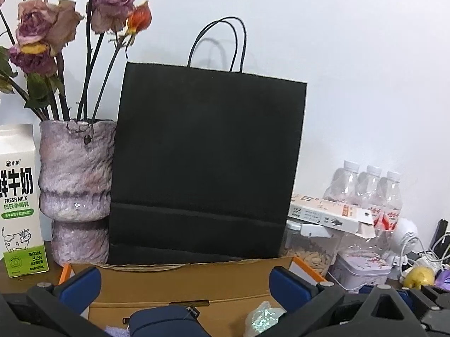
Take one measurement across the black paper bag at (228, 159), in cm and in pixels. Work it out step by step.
Actual span: about 25.0 cm
Edge pixels: (114, 152), (296, 164)
Span in pixels = sqrt((296 - 114)^2 + (164 - 152)^2) = 182 px
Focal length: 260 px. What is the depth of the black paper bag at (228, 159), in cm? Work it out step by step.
Depth = focal length * actual span / span in pixels = 260 * 25.0 / 182 = 35.7 cm
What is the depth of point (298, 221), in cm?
38.2
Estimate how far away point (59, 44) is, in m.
0.241
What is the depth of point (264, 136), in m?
0.332
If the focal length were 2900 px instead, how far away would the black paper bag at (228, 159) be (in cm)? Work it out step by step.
Depth = focal length * actual span / span in pixels = 2900 * 25.0 / 182 = 398.4 cm
